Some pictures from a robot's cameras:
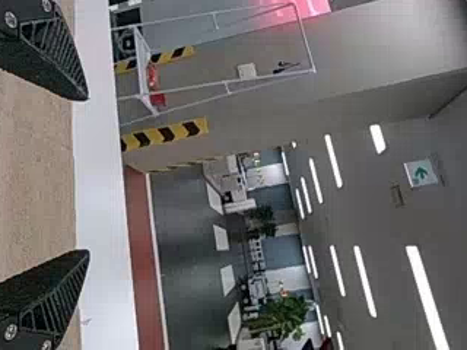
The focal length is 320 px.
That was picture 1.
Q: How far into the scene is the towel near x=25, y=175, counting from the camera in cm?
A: 34
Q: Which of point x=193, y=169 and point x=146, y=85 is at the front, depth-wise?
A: point x=146, y=85
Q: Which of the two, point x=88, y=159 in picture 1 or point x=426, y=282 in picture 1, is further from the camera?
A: point x=426, y=282 in picture 1
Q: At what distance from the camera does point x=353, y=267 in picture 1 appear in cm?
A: 665
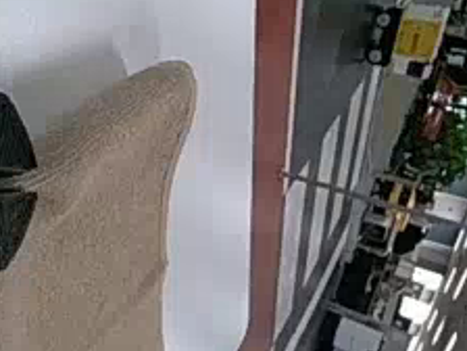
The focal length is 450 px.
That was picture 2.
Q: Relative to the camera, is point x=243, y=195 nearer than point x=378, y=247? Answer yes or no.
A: Yes
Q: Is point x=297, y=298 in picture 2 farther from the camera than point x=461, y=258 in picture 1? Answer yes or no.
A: Yes
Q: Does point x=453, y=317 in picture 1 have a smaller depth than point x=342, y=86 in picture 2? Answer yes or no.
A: Yes
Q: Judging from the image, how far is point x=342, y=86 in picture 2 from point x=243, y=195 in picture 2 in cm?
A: 437
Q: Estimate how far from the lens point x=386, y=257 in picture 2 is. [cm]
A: 895
